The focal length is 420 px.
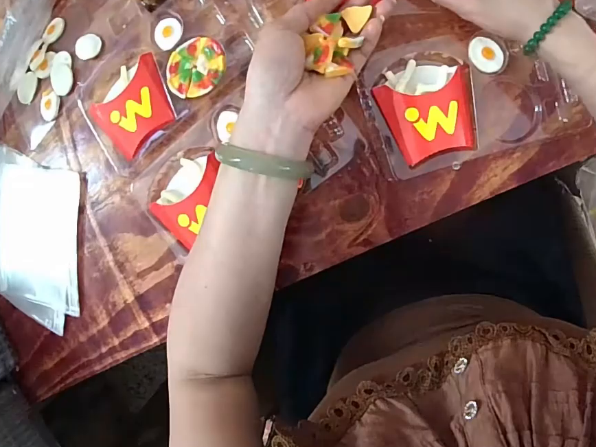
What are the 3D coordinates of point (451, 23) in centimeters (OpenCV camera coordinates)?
(12.7, -18.6, 33.5)

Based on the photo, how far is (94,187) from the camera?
406mm

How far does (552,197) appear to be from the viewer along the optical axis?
1.645ft

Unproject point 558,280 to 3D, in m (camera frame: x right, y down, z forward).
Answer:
(0.342, 0.077, 0.479)

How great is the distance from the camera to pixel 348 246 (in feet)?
1.249

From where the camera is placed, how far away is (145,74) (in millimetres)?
359

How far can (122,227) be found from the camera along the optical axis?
399 mm

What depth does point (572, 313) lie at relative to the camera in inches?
18.03

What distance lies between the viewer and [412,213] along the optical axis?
14.44 inches

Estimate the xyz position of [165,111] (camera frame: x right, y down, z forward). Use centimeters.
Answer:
(-12.6, -9.9, 36.2)

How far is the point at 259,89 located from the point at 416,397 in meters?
0.222

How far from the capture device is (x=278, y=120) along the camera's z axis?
10.49 inches

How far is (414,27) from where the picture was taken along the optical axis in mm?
341
